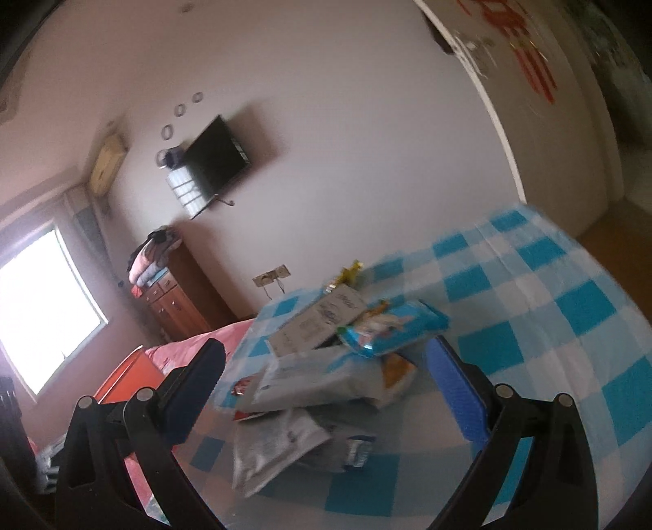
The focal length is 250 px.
In this image, the depth of the grey bag @ (318, 381) is roughly 20.5 centimetres.
Looking at the blue packet @ (390, 330) and the silver bag @ (273, 444), what sits nearer the lens is the silver bag.
The spot at pixel (228, 404) is at a depth of 31.6 centimetres.
